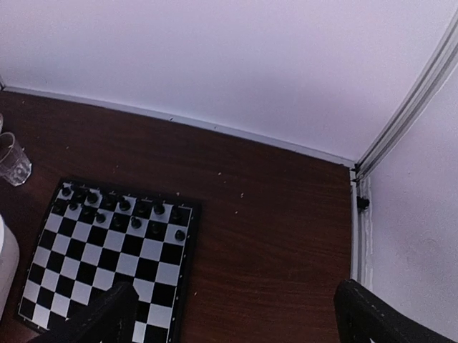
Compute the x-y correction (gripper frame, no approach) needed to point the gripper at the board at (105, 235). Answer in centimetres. left by 20.4, down by 14.5
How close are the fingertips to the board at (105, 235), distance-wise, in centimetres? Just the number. 32.5
